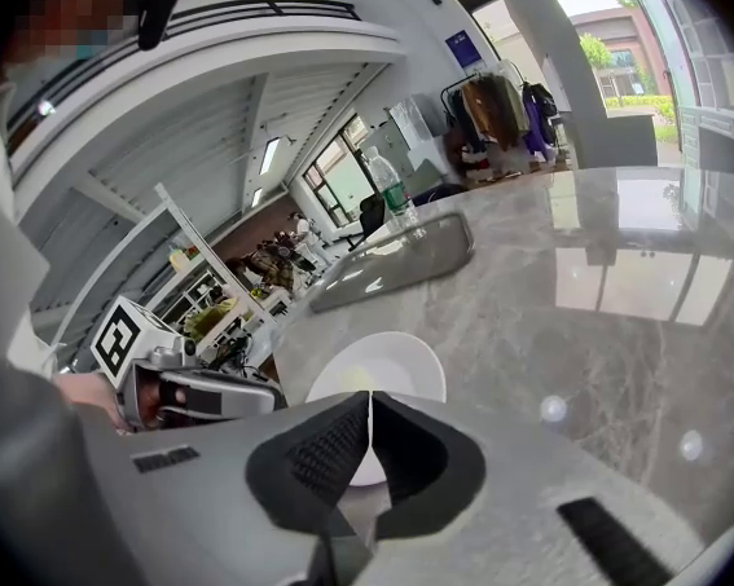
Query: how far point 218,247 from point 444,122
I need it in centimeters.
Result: 569.3cm.
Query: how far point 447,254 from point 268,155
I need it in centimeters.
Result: 382.4cm.
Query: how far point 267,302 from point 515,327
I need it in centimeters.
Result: 214.8cm.
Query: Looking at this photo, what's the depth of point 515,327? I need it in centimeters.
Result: 14.8cm.
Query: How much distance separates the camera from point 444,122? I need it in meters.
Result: 2.157m.
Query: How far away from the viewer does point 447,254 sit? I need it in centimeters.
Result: 30.3cm.
